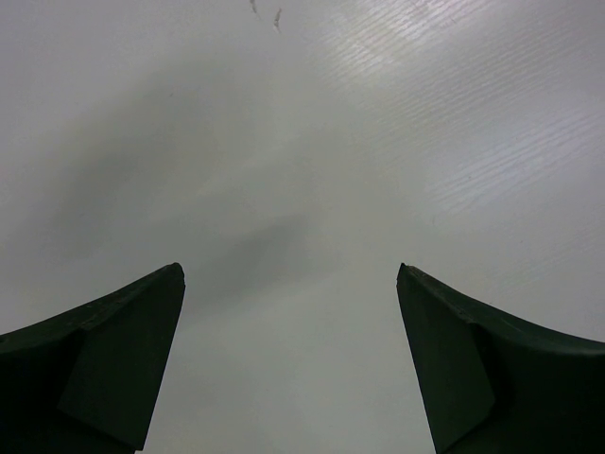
Prompt: Find the distance between the white table at (302, 113) and the camera. In millimetres, please. Format: JSON
Response: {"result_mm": 231}

Prompt: Say whether the spot at (376, 177) sits closer to the lens than the spot at (329, 335) does. Format: JSON
Response: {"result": true}

Prompt: does the spot at (63, 305) exceed 600 millimeters in distance from the camera
Format: JSON
Response: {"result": false}

Prompt: What's the range from the camera to the spot at (438, 200), in millimetres? Format: JSON
Response: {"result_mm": 257}

